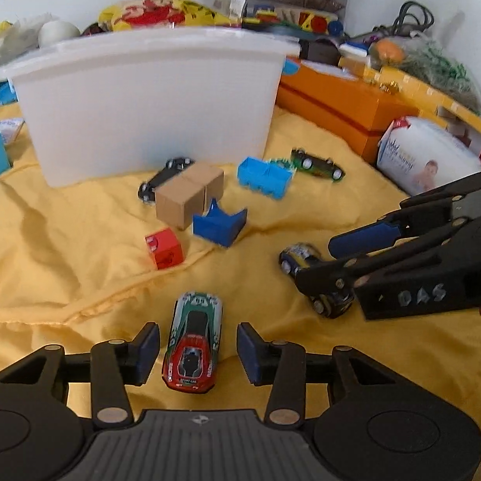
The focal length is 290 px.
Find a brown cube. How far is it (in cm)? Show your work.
Position in the image: (179, 196)
Endpoints: (166, 223), (191, 180)
Size in the image = √((191 − 166)² + (223 − 180)²) = 50 px
True size ≈ 4.0 cm
Distance = focal length × true size ÷ size in the image = 290 × 4.0 ÷ 50 = 23.2 cm
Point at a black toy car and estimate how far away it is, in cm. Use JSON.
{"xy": [177, 165], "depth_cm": 26.3}
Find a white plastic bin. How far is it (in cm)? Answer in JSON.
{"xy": [107, 105], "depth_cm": 21.3}
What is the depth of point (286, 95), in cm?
41.8
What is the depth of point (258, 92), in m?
0.232
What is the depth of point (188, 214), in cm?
22.3
